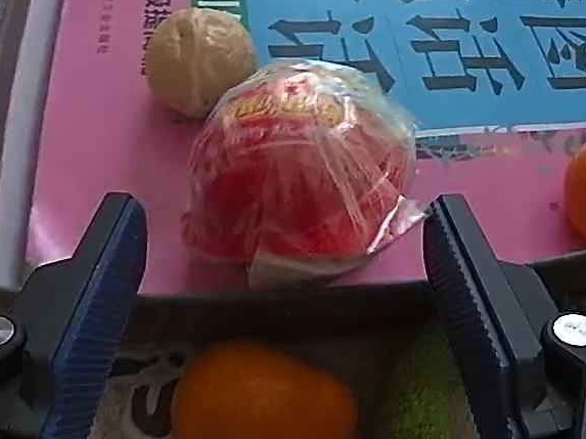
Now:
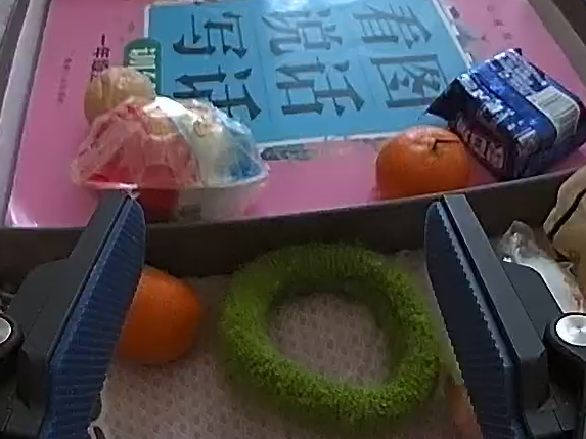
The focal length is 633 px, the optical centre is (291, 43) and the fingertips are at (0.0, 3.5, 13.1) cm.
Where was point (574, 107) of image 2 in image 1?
out of view
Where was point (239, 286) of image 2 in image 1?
[412, 377]
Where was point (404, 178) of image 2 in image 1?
out of view
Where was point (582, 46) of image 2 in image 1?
out of view
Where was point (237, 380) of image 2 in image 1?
out of view
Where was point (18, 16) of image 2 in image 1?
out of view
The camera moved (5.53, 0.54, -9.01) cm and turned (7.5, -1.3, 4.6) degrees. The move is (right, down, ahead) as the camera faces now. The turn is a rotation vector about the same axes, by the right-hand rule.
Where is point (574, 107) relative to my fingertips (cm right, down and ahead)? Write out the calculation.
In image 1: out of view, so can't triangulate
Depth: about 26.6 cm
Right of the camera: about 12.9 cm
Down from the camera: about 2.9 cm
Offset = (right, down, depth) - fingertips = (12.9, 2.9, 26.6) - (0.0, 3.5, 13.1) = (12.9, -0.6, 13.5) cm
Would the fingertips close on that exact spot? no
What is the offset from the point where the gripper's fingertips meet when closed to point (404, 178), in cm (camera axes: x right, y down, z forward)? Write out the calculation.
In image 1: out of view, so can't triangulate
Depth: about 23.7 cm
Right of the camera: about 4.4 cm
Down from the camera: about 5.2 cm
Offset = (right, down, depth) - fingertips = (4.4, 5.2, 23.7) - (0.0, 3.5, 13.1) = (4.4, 1.7, 10.6) cm
Would the fingertips close on that exact spot? no
